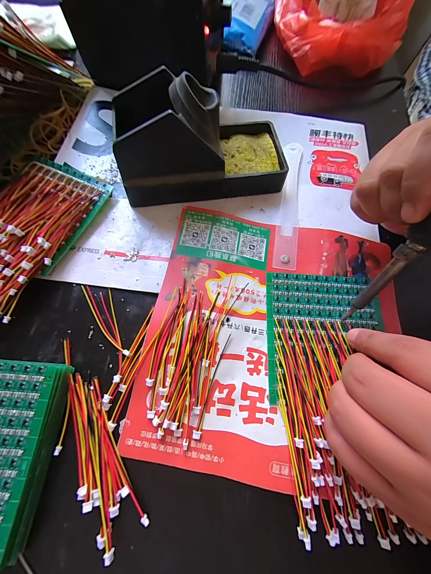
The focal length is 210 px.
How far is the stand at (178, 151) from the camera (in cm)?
18.5
